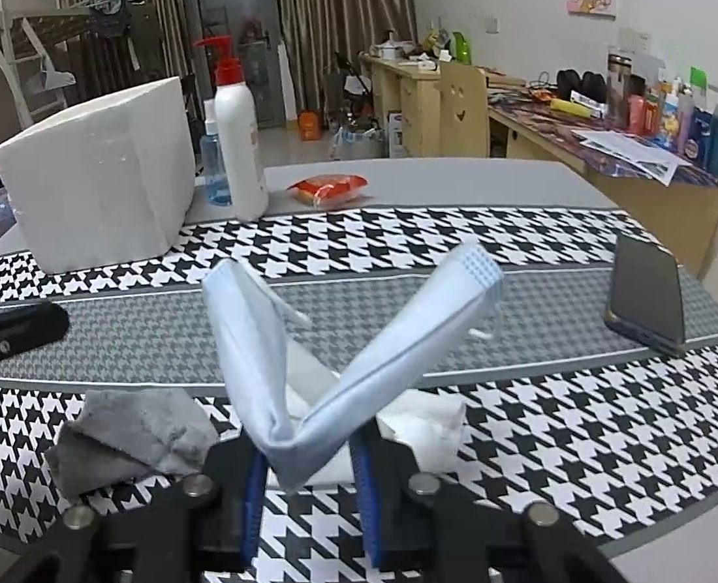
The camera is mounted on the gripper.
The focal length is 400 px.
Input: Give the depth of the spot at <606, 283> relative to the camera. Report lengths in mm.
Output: approximately 309 millimetres
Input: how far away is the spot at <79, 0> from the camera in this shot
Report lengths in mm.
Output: approximately 2271 millimetres
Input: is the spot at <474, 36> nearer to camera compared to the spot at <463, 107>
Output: nope
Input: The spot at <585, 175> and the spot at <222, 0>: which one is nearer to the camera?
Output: the spot at <585, 175>
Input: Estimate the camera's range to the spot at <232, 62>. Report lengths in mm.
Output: approximately 329 millimetres
